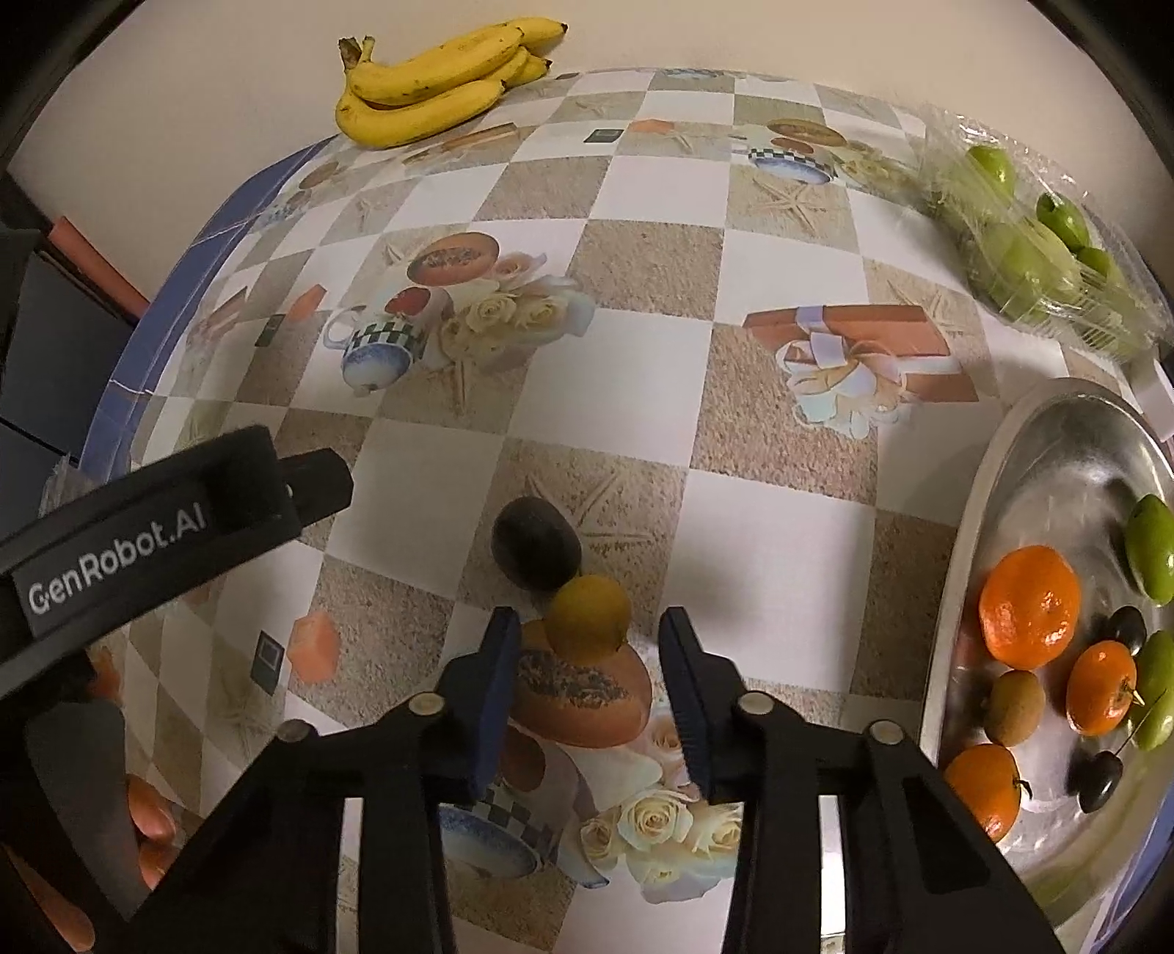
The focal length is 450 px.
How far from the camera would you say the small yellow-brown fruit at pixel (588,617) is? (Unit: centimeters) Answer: 12
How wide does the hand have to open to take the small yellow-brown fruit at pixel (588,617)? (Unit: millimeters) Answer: 26
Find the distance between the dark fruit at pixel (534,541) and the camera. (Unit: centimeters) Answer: 13
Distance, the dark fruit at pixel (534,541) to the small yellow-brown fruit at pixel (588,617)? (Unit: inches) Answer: 1
